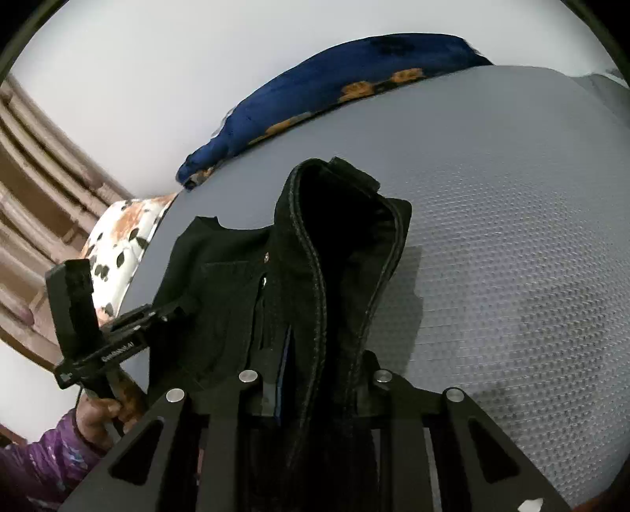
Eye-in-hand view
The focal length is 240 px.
Estimate the distance between the camera and the floral pillow at (121, 240). Round it. Answer in a sentence. Answer: The range from the camera to the floral pillow at (121, 240) is 62 centimeters.
Which is the more distant of pixel (182, 358) and pixel (325, 152)? Answer in a sentence. Answer: Of pixel (182, 358) and pixel (325, 152), the more distant from the viewpoint is pixel (325, 152).
Nearer to camera: pixel (454, 340), or pixel (199, 106)? Answer in a sentence. Answer: Of pixel (454, 340) and pixel (199, 106), the one in front from the camera's view is pixel (454, 340).
